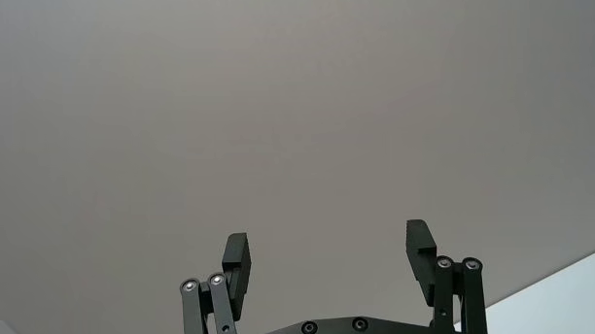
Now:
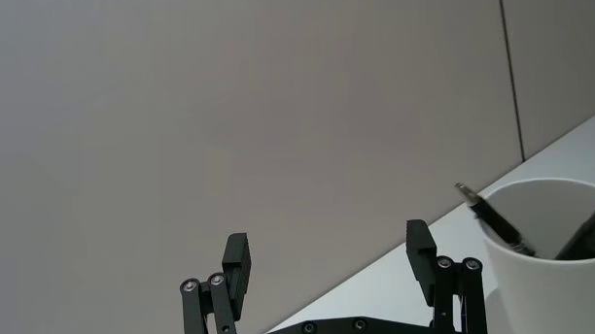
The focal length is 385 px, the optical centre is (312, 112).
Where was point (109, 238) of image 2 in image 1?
[469, 194]
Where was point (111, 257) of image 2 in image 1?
[469, 206]
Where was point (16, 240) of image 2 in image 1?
[421, 194]
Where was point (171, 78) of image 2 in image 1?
[510, 87]
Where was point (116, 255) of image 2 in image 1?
[472, 205]
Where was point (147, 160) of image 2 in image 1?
[493, 144]
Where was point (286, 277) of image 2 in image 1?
[583, 227]
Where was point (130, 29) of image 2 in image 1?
[485, 58]
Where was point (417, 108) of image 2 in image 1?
out of view
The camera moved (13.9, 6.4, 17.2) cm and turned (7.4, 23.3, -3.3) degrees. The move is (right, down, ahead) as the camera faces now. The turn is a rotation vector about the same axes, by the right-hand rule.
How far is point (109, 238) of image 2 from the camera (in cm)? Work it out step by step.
In image 1: (469, 194)
Lens distortion: small
Without the rotation = (469, 194) rotated by (-7.4, -23.3, 3.3) degrees = (301, 244)
Disparity in x = 301 - 109 = 192 px
Pixels from centre = 301 - 312 = -11 px
Depth = (focal length · move right - pixels from centre · move ahead) / disparity = (385 · 13.9 - (-11) · 17.2) / 192 = (5351.5 - (-189.2)) / 192 = 5540.7 / 192 = 28.9 cm
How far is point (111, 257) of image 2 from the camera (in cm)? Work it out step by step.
In image 1: (469, 206)
Lens distortion: small
Without the rotation = (469, 206) rotated by (-7.4, -23.3, 3.3) degrees = (300, 256)
Disparity in x = 300 - 111 = 189 px
Pixels from centre = 300 - 312 = -12 px
Depth = (focal length · move right - pixels from centre · move ahead) / disparity = (385 · 13.9 - (-12) · 17.2) / 189 = (5351.5 - (-206.4)) / 189 = 5557.9 / 189 = 29.4 cm
